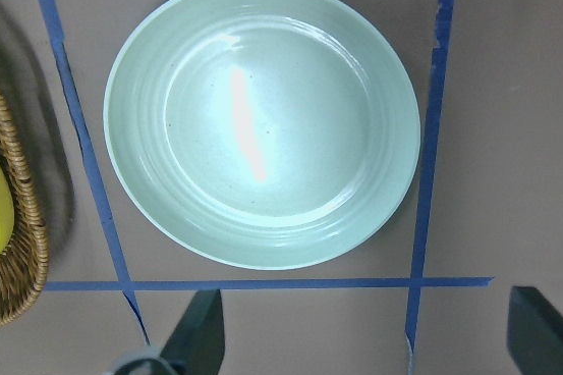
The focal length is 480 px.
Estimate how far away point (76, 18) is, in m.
0.284
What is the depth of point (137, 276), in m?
0.382
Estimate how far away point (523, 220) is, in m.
0.357
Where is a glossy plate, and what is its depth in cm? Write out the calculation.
Location: (263, 119)
Edge pixels: (104, 123), (418, 123)
Apparent size = 418 - 104 = 314 px
True size: about 19.2 cm
Depth = focal length * true size / apparent size = 480 * 19.2 / 314 = 29.4 cm
